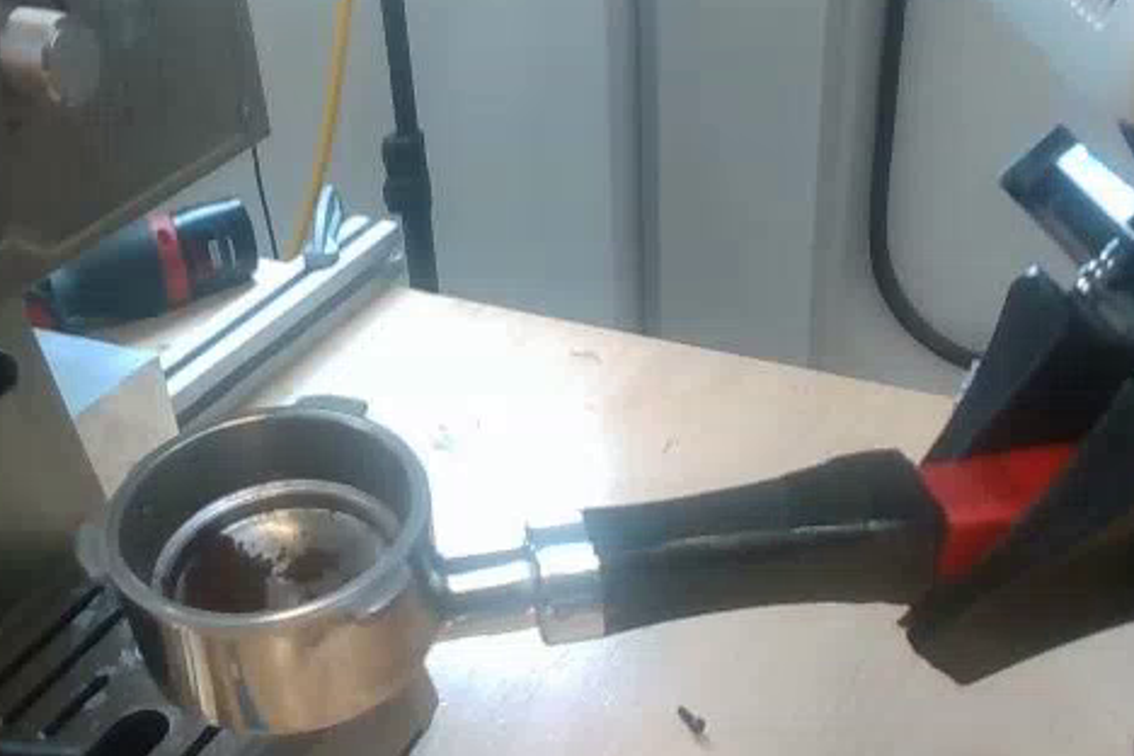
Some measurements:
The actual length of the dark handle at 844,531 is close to 7 cm.
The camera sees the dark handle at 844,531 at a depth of 29 cm.
